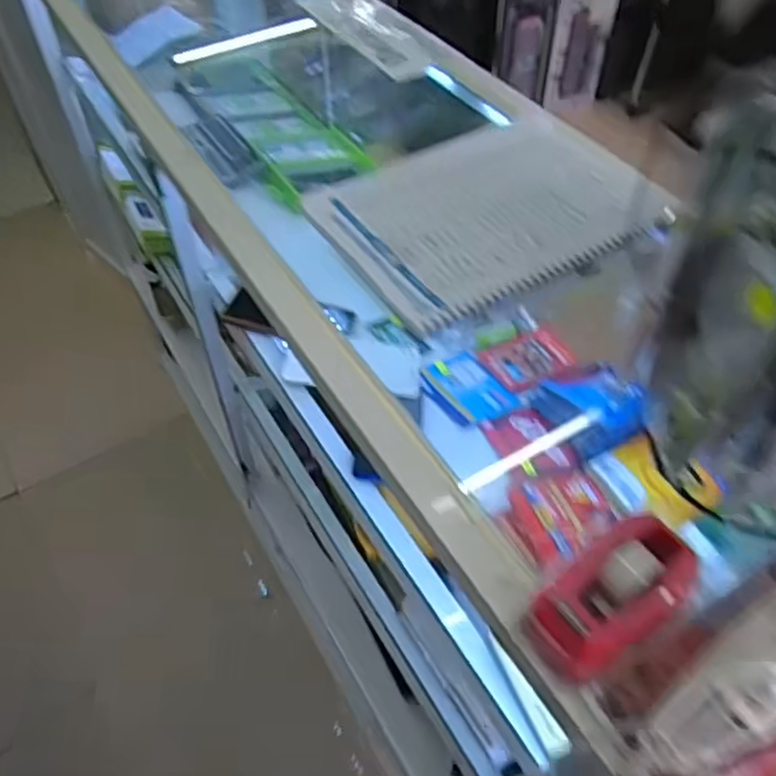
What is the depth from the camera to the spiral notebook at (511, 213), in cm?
65.9
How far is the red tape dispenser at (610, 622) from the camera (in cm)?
38.9
